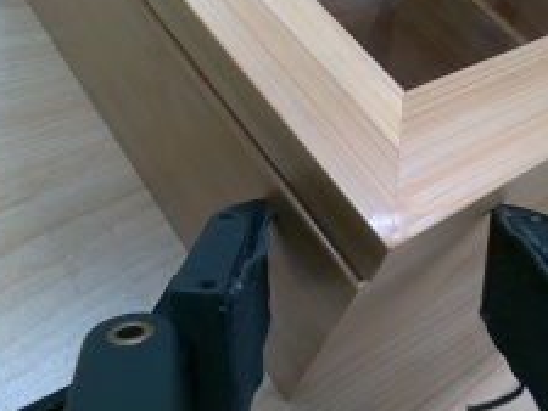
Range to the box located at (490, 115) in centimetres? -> 8.9
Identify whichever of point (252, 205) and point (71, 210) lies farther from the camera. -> point (71, 210)
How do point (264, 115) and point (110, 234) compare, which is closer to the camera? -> point (264, 115)
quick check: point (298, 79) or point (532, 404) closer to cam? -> point (298, 79)
